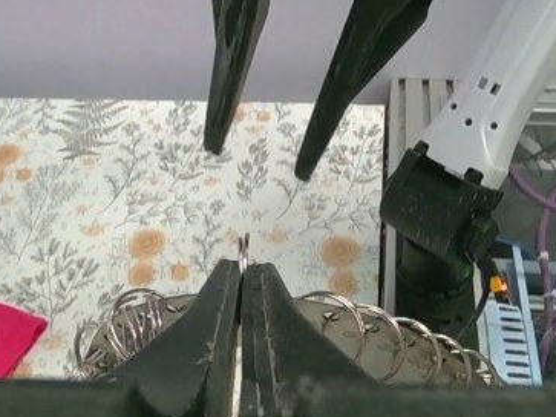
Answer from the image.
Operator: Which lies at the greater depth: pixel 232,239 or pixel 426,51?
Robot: pixel 426,51
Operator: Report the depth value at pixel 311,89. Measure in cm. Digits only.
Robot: 81.8
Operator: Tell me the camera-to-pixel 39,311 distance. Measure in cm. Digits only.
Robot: 58.0
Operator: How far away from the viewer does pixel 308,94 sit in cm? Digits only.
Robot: 82.5
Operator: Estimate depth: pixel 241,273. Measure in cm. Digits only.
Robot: 13.4
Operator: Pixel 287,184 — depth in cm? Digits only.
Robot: 67.5
